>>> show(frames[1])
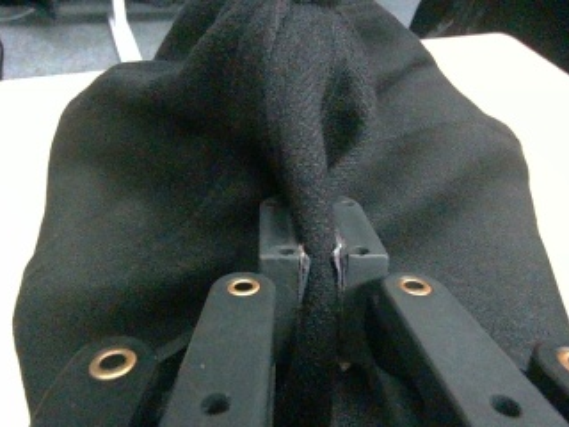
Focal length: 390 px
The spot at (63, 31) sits 143.7 cm from the camera.
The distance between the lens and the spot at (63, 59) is 132.6 cm.
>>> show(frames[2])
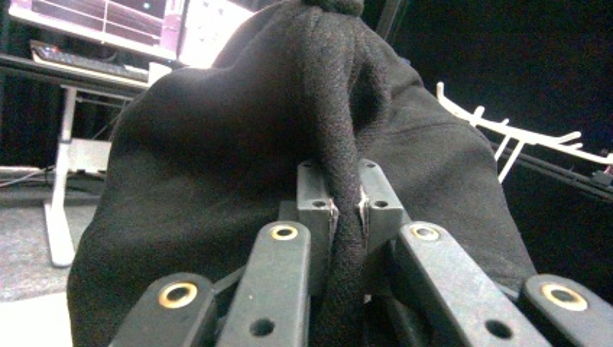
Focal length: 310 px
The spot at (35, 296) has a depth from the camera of 104.9 cm.
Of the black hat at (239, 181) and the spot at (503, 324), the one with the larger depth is the black hat at (239, 181).
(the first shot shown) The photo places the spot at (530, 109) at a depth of 49.2 cm.
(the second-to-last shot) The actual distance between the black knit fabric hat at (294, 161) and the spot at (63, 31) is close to 173.2 cm.
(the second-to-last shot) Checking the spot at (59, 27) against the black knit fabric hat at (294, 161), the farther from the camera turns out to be the spot at (59, 27).
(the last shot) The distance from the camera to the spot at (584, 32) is 150.4 cm.
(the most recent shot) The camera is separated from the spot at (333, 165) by 9.0 cm.
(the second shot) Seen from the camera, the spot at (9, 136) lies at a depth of 157.7 cm.
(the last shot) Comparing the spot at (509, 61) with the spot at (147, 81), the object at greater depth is the spot at (509, 61).
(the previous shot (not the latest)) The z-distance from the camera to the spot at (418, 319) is 6.5 cm.
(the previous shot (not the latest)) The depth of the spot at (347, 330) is 8.5 cm.
